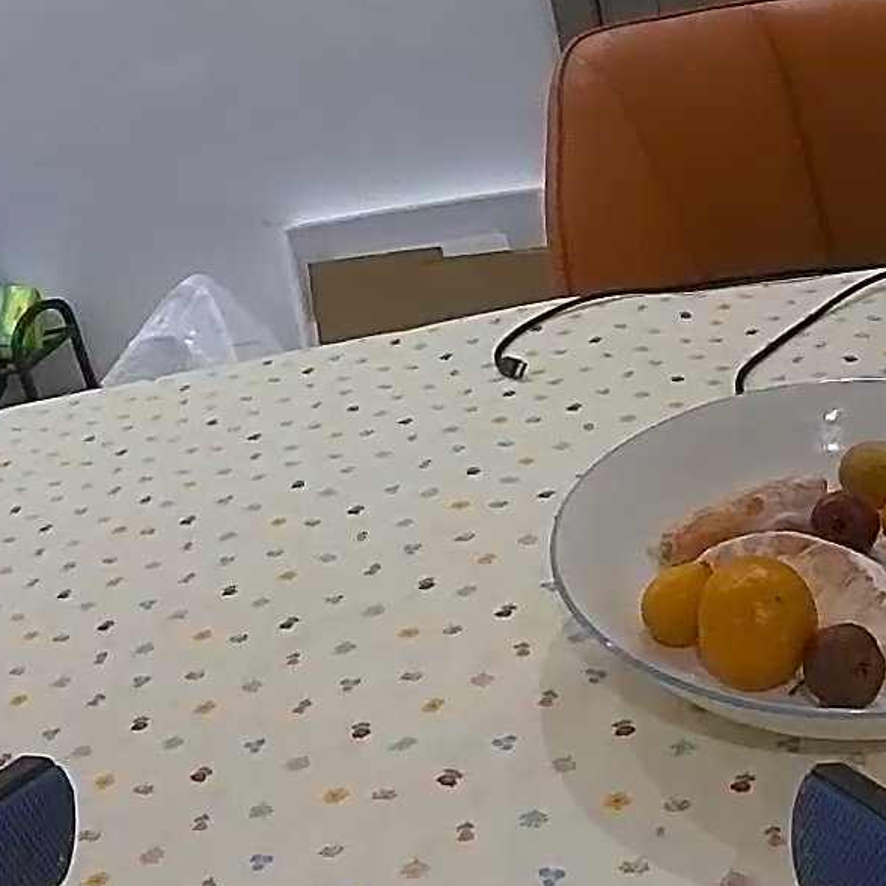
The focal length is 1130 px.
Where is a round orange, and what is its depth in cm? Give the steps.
Position in the image: (758, 617)
Opposite edges: (698, 625), (817, 625)
Size in pixels = 817 - 698 = 119 px
Actual size ≈ 3.6 cm
Depth = focal length * actual size / size in pixels = 1130 * 3.6 / 119 = 34.2 cm
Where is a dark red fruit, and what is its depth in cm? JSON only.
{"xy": [843, 514], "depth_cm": 37.5}
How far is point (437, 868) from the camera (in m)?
0.30
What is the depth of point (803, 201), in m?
0.78
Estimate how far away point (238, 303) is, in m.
1.98
